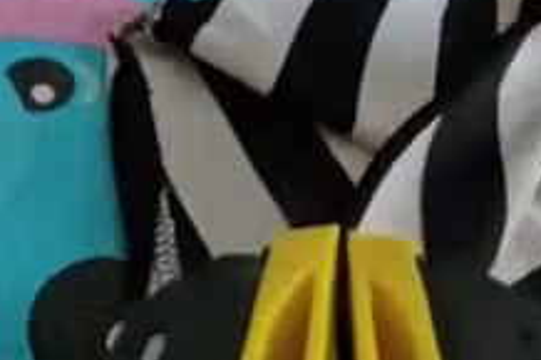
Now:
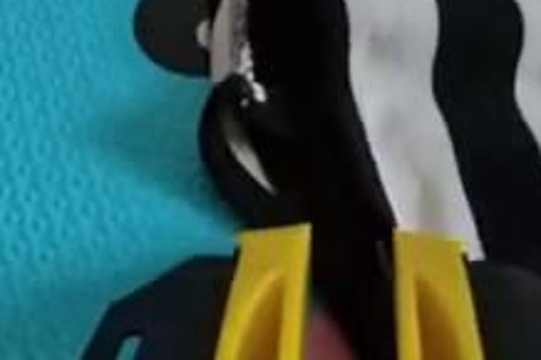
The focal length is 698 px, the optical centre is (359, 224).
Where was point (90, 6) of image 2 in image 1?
out of view
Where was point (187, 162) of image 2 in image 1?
out of view
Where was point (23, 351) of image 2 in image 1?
out of view
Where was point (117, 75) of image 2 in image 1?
out of view
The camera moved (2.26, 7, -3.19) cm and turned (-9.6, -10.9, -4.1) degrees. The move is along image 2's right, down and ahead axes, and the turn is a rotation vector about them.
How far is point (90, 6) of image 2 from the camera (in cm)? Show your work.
Match in image 1: out of view, so can't triangulate
Estimated depth: about 25.2 cm
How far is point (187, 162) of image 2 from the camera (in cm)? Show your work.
Match in image 1: out of view, so can't triangulate
Estimated depth: about 23.8 cm
